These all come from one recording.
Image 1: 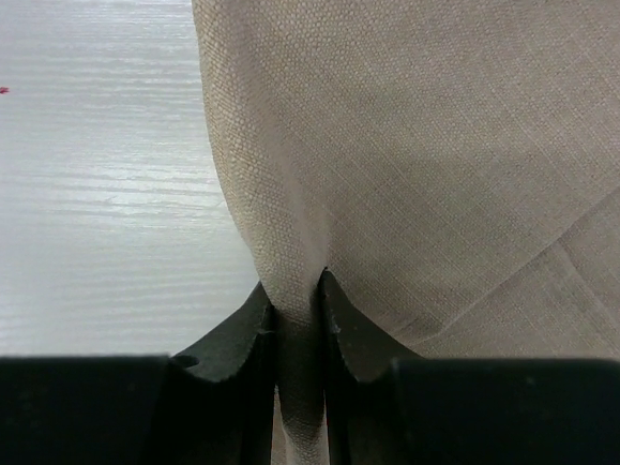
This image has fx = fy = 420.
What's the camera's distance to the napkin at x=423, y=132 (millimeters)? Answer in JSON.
{"value_mm": 128}

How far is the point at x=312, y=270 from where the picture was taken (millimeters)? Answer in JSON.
{"value_mm": 129}

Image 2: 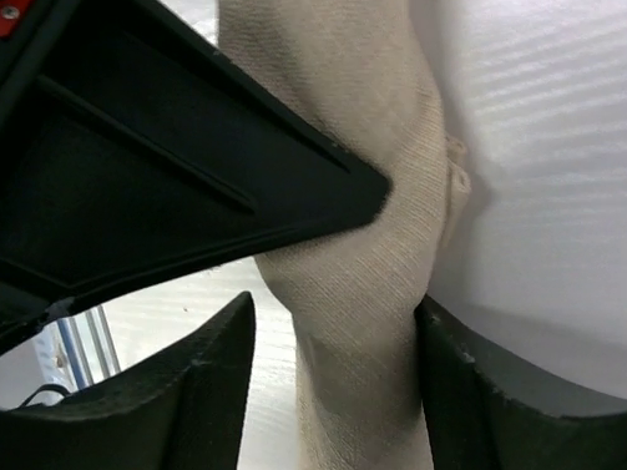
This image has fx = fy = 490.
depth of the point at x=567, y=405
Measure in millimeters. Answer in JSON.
{"value_mm": 69}

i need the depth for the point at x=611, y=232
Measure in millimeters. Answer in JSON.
{"value_mm": 109}

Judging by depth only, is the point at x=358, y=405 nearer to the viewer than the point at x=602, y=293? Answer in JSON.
{"value": false}

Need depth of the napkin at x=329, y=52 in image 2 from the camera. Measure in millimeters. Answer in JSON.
{"value_mm": 119}

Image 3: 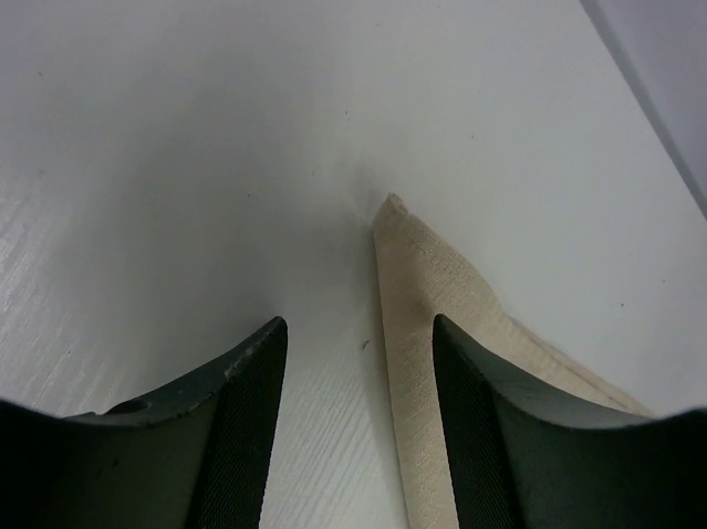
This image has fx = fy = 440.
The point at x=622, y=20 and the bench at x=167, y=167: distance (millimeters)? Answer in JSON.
{"value_mm": 240}

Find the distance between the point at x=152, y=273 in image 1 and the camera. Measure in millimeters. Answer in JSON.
{"value_mm": 148}

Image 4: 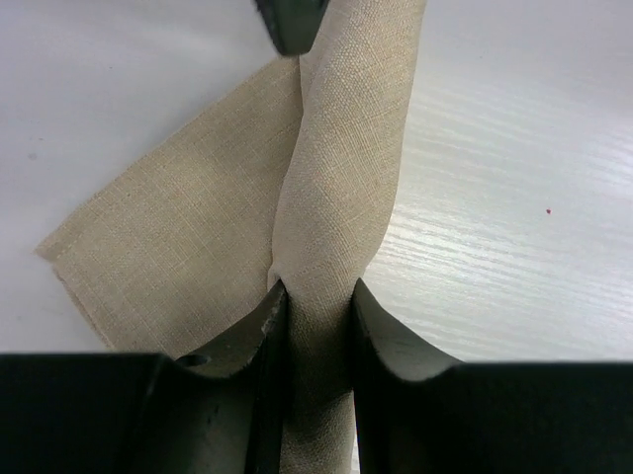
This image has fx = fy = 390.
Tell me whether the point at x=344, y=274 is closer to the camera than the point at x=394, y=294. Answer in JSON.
{"value": true}

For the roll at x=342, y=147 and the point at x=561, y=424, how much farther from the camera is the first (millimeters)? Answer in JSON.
{"value_mm": 101}

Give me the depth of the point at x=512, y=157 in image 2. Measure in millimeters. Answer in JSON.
{"value_mm": 119}

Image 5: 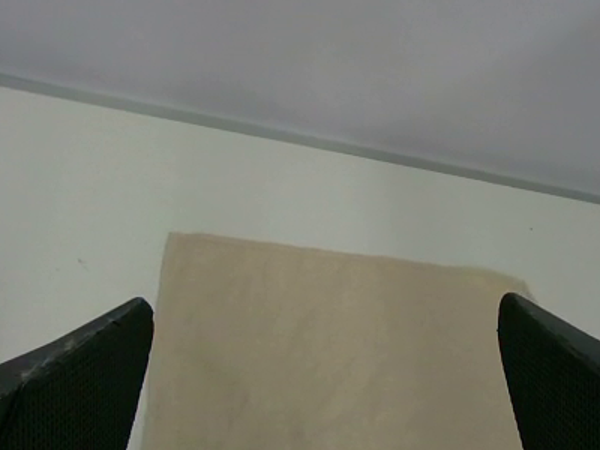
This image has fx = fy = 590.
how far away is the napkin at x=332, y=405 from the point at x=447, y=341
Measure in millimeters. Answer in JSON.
{"value_mm": 177}

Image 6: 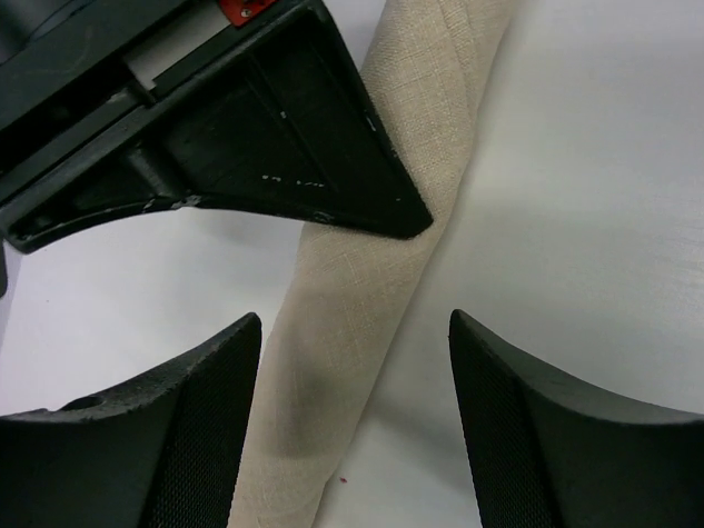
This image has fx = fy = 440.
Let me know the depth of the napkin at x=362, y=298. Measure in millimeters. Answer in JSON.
{"value_mm": 157}

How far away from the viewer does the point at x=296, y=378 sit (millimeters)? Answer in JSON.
{"value_mm": 163}

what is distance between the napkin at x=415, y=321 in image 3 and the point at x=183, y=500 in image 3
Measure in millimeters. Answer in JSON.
{"value_mm": 128}

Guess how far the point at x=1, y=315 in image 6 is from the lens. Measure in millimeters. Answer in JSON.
{"value_mm": 494}

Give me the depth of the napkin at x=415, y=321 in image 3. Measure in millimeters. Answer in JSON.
{"value_mm": 183}

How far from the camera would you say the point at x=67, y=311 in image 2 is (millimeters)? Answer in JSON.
{"value_mm": 99}

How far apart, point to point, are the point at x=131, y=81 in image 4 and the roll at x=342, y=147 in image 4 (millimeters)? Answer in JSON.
{"value_mm": 106}

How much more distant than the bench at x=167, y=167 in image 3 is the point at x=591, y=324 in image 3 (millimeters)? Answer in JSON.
{"value_mm": 136}

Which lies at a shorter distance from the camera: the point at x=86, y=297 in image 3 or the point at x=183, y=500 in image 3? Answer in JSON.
{"value": "point at x=183, y=500 in image 3"}

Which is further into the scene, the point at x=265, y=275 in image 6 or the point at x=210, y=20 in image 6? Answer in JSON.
{"value": "point at x=265, y=275 in image 6"}

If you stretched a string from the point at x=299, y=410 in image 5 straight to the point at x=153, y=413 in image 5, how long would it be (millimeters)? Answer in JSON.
{"value_mm": 144}

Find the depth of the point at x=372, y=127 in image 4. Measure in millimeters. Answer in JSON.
{"value_mm": 135}

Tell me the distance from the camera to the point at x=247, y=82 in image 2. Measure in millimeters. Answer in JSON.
{"value_mm": 108}

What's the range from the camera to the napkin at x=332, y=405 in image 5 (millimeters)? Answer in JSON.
{"value_mm": 618}

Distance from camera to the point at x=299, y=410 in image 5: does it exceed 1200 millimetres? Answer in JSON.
{"value": false}

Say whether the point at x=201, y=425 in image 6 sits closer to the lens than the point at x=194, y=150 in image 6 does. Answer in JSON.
{"value": true}

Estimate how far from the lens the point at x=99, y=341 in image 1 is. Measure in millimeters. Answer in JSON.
{"value_mm": 157}

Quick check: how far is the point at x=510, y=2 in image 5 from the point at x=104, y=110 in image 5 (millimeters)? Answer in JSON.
{"value_mm": 506}

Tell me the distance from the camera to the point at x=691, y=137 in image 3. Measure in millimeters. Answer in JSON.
{"value_mm": 273}

